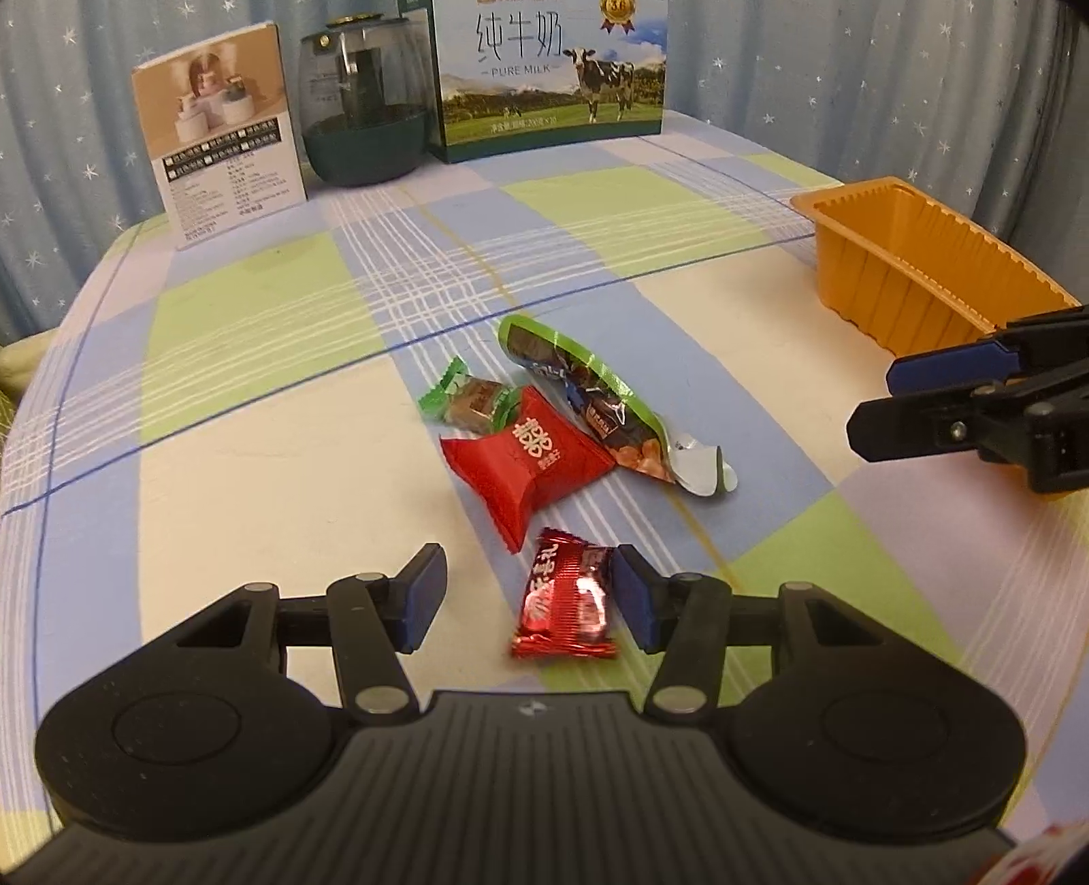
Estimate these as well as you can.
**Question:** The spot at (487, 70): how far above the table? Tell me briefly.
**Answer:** The spot at (487, 70) is 9.1 centimeters above the table.

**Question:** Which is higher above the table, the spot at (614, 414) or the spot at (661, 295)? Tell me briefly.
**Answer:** Of the spot at (614, 414) and the spot at (661, 295), the spot at (614, 414) is higher.

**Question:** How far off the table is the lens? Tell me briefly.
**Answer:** The camera is 16.5 centimeters above the table.

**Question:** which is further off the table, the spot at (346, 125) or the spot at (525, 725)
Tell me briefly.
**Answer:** The one that's higher is the spot at (525, 725).

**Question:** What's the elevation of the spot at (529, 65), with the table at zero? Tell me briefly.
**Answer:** Measured up from the table, the spot at (529, 65) is at 9.2 centimeters.

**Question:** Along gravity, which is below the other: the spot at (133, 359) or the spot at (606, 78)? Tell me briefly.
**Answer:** Of the spot at (133, 359) and the spot at (606, 78), the spot at (133, 359) is lower.

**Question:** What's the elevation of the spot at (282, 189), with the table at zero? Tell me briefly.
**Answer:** Relative to the table, the height of the spot at (282, 189) is 1.8 centimeters.

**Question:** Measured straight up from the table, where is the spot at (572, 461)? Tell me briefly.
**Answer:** Measured up from the table, the spot at (572, 461) is at 1.7 centimeters.

